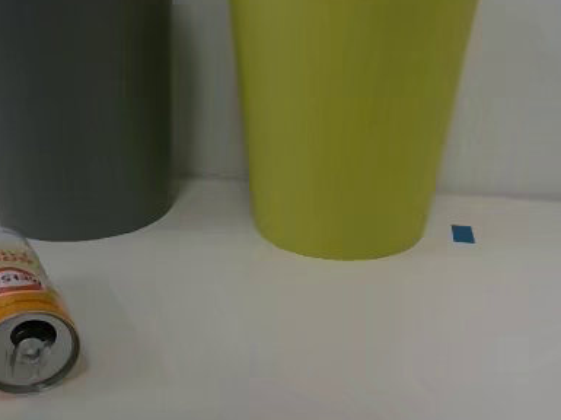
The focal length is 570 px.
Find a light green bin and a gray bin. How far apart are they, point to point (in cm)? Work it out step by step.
Light green bin: pixel (351, 96), depth ≈ 39.5 cm
Gray bin: pixel (70, 80), depth ≈ 41.3 cm
Offset across the image ≈ 20.4 cm
Depth offset = 41.3 - 39.5 = 1.8 cm
Distance = sqrt(offset across the image^2 + depth offset^2) = sqrt(20.4^2 + 1.8^2) = 20.5 cm
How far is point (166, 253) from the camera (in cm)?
47.2
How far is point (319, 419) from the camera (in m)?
0.31
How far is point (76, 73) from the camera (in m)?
0.41
